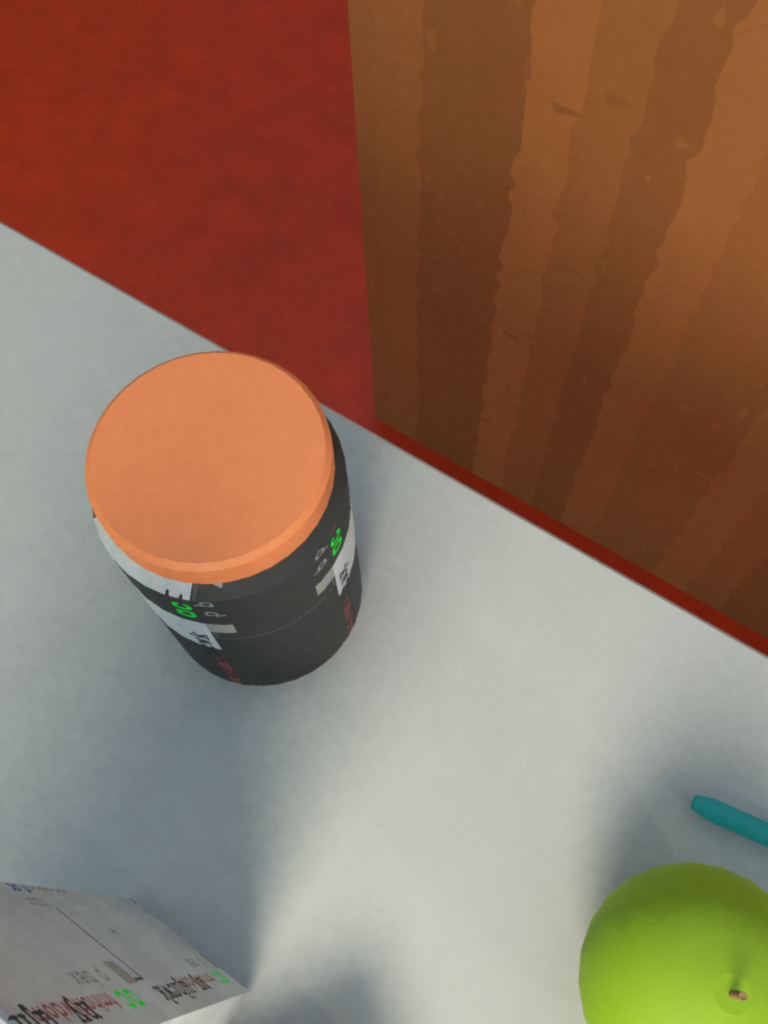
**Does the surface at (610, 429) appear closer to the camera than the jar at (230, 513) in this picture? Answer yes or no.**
No

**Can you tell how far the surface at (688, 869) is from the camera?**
Approximately 32.8 cm.

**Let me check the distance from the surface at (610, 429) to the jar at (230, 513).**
Around 78.3 cm, point to point.

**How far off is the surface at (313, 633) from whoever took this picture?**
36.7 cm from the camera.

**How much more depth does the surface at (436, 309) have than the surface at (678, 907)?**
Roughly 71.1 cm farther from the camera.

